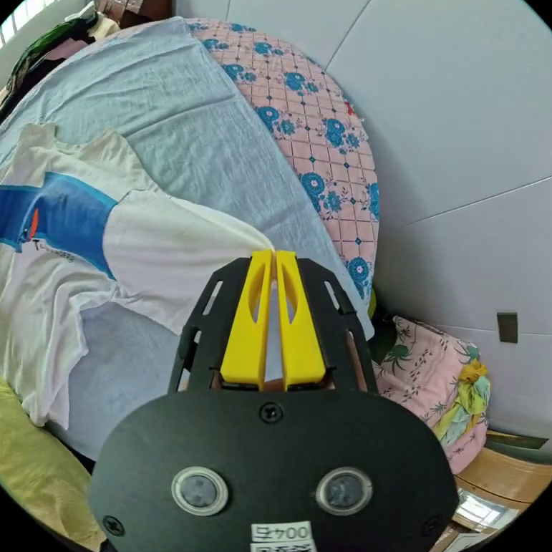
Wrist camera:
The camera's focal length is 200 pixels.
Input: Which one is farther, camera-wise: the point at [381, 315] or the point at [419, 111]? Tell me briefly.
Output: The point at [381, 315] is further away.
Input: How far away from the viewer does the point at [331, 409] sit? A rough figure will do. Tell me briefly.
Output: Estimated at 5 centimeters.
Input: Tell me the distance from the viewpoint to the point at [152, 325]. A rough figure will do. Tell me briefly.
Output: It's roughly 34 centimeters from the lens.
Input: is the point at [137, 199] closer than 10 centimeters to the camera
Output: No.
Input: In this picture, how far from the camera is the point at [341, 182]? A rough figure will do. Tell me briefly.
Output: Approximately 44 centimeters.
